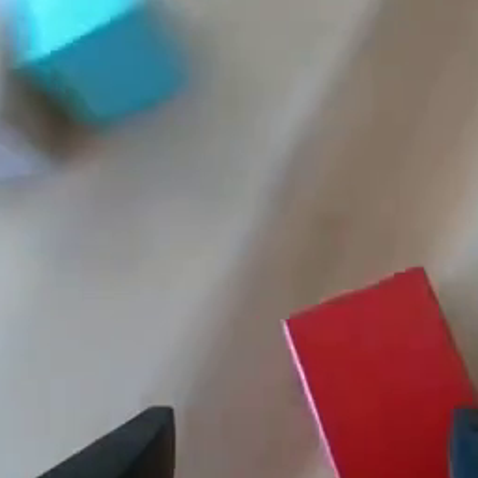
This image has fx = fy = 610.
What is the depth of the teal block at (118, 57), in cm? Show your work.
True span ≈ 3.8 cm
Edge pixels: (17, 57), (180, 57)
Span in the image = 180 - 17 = 163 px
Distance from the camera = focal length · true span / span in the image = 610 · 3.8 / 163 = 14.2 cm
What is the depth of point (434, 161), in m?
0.14
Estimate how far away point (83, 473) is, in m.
0.08
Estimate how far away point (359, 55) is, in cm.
14.6
